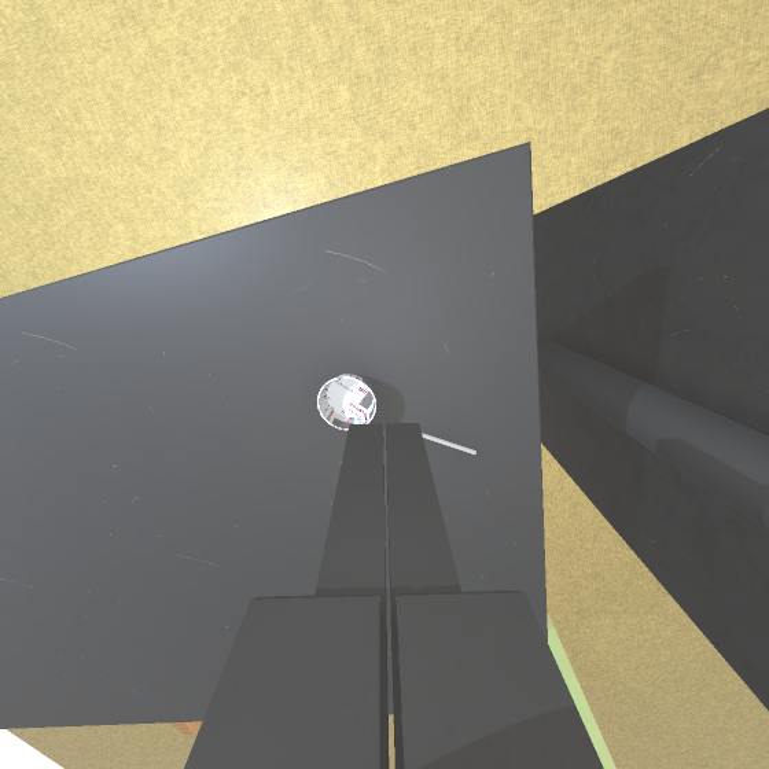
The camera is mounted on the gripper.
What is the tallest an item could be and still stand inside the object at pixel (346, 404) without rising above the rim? 17 mm.
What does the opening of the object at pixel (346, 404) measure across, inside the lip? 53 mm.
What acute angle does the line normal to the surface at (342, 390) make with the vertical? 0°.
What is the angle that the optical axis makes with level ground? 68°.
